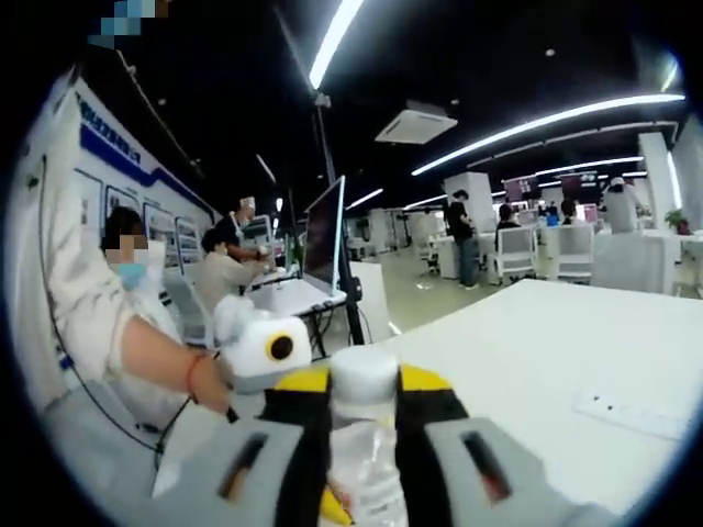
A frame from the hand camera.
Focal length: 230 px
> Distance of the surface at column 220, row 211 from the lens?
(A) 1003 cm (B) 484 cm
(B) 484 cm
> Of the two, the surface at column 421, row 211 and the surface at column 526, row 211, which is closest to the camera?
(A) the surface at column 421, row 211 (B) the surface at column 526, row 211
(B) the surface at column 526, row 211
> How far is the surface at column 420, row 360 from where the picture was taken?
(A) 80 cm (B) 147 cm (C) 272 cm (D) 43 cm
(D) 43 cm
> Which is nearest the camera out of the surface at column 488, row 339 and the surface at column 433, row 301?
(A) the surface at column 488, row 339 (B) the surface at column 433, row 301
(A) the surface at column 488, row 339
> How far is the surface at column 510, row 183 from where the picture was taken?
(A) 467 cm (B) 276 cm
(B) 276 cm
